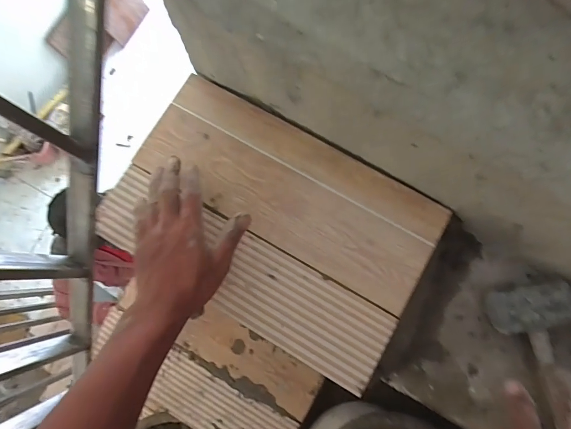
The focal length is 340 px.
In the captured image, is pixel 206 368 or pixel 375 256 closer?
pixel 375 256

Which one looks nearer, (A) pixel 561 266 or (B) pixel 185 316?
(B) pixel 185 316

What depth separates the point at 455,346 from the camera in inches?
18.13

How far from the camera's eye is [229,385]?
1.996ft

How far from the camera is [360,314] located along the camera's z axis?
0.41m

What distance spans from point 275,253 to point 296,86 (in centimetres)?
19.6

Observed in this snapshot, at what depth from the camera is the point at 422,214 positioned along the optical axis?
0.43 metres

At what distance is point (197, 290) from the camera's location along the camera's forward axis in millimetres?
348

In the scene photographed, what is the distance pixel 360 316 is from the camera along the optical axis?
41.4 centimetres

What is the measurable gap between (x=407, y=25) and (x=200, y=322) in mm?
565

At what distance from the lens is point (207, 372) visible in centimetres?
61.7

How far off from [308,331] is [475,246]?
0.861 feet

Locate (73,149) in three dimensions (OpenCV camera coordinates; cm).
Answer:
(-20.4, -6.3, 32.9)

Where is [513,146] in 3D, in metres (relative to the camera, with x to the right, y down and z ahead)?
(0.188, -0.056, 0.283)

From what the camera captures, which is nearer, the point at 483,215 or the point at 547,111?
the point at 547,111

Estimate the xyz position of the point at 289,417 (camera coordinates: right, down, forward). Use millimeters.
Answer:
(8, 354, 597)

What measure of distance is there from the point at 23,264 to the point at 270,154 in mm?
299

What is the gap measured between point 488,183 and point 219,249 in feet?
0.92

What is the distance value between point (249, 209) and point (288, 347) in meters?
0.18

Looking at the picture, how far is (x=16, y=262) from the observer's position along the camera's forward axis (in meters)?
0.35

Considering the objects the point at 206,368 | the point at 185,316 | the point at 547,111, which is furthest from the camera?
the point at 206,368

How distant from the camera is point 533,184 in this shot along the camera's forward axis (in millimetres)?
300

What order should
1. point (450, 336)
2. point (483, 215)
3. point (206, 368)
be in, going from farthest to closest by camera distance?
point (206, 368), point (450, 336), point (483, 215)
